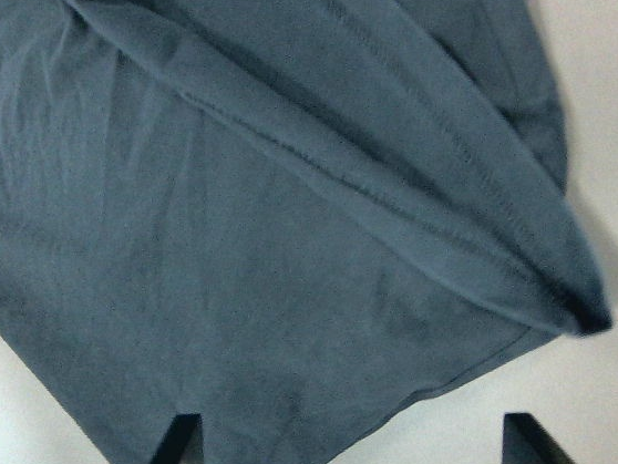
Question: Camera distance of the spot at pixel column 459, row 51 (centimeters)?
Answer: ~20.8 centimeters.

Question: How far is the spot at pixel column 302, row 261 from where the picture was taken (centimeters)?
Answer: ~25.5 centimeters.

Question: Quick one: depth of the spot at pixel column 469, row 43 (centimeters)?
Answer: ~20.6 centimeters.

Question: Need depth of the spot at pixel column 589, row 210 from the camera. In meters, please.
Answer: ~0.204 meters.

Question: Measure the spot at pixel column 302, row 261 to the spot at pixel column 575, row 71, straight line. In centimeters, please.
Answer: ~14.2 centimeters.

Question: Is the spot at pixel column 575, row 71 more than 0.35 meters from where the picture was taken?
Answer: No.

